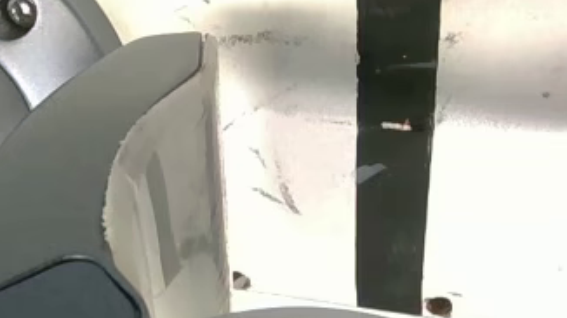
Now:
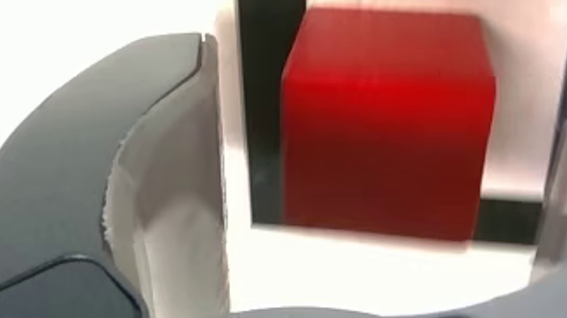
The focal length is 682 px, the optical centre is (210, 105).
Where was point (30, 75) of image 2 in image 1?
out of view
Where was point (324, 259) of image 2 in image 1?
out of view
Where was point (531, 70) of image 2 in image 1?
out of view
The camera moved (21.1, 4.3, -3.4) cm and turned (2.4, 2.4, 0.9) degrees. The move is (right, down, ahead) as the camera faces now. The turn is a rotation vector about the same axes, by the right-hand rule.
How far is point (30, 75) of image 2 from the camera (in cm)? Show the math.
Same point in image 1: out of view, so can't triangulate
Depth: about 20.0 cm
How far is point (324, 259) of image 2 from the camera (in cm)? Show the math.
Same point in image 1: out of view, so can't triangulate
Depth: about 20.5 cm
